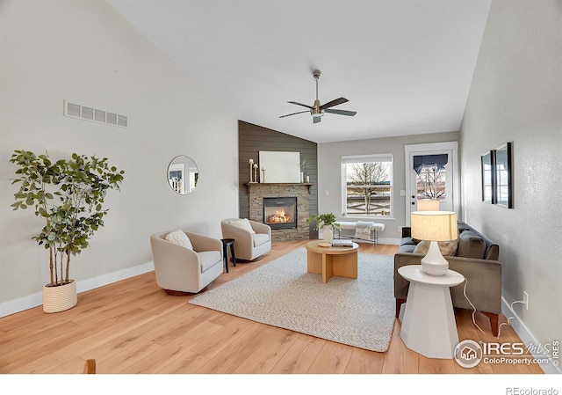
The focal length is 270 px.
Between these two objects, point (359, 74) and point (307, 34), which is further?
point (359, 74)

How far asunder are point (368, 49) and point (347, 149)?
3.37m

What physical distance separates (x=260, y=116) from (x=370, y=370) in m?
4.99

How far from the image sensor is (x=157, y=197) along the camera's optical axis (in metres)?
4.27

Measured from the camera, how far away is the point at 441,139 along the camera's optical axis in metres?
5.68

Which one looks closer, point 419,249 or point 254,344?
point 254,344

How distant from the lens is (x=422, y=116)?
4.99m

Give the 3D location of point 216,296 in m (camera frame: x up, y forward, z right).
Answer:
(-1.14, 3.10, -0.74)

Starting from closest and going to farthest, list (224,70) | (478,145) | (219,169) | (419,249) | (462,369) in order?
1. (462,369)
2. (419,249)
3. (478,145)
4. (224,70)
5. (219,169)

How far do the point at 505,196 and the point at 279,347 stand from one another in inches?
96.4

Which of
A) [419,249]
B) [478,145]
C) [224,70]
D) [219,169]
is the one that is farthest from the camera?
[219,169]

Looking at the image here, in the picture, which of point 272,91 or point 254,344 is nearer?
point 254,344

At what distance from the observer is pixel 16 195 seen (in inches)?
99.5

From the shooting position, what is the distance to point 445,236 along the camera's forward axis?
2.03m

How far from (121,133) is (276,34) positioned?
2488 millimetres

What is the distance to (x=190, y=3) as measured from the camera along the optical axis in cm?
319

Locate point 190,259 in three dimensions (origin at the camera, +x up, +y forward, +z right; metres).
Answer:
(-0.71, 3.05, -1.02)

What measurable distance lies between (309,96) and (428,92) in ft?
6.05

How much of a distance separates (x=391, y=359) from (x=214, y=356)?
1.28 metres

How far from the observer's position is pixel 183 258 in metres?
3.07

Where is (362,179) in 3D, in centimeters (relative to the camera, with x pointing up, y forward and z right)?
(45, 657, 198)

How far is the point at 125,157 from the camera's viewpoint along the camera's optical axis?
3.81 meters

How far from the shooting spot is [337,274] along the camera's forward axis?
3.81 metres
